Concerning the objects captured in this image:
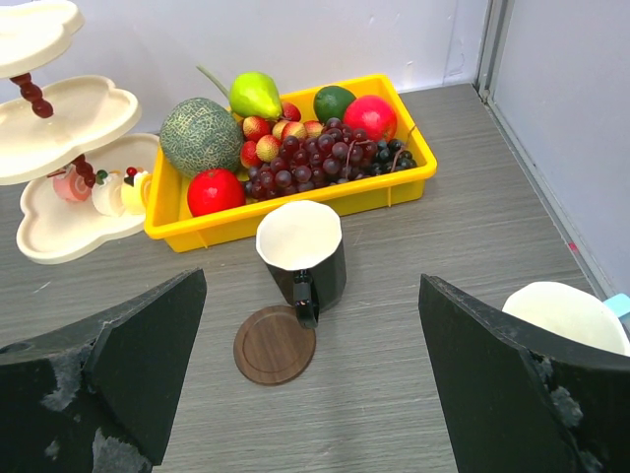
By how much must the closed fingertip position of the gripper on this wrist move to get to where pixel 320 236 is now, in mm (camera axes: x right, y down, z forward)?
(7, -18, 225)

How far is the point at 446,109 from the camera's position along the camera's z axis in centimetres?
64.3

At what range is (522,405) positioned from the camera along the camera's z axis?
7.5cm

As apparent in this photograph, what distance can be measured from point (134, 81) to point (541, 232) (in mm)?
689

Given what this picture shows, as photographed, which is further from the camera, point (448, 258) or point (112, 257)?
point (112, 257)

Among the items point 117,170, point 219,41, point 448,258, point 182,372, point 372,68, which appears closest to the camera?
point 182,372

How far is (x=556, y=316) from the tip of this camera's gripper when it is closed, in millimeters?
248

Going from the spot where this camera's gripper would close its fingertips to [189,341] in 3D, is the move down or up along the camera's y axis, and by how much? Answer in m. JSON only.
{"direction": "down", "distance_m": 0.019}

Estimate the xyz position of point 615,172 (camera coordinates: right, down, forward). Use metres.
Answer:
(0.326, -0.069, 0.415)

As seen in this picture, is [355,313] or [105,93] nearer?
[355,313]

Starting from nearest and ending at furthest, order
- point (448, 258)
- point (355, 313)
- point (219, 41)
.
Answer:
1. point (355, 313)
2. point (448, 258)
3. point (219, 41)

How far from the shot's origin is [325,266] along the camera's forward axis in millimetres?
350

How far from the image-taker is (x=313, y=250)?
0.37 meters

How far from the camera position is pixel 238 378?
40.0 cm

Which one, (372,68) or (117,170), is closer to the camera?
(117,170)

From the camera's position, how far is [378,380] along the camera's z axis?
378 mm

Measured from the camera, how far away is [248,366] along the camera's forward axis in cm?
40.1

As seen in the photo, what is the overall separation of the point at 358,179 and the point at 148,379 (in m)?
0.42

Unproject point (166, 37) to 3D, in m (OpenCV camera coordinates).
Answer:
(-0.245, -0.325, 0.627)

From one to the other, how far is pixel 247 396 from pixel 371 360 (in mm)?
131

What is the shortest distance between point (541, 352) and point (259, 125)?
0.52m

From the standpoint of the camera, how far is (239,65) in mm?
668

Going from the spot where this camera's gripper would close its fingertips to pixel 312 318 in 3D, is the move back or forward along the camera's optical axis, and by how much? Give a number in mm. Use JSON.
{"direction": "forward", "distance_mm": 190}

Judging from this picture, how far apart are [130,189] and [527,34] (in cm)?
61.8

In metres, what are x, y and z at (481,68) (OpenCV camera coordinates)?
(0.294, -0.297, 0.678)

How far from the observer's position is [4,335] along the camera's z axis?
479 millimetres

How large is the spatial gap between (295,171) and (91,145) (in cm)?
26.4
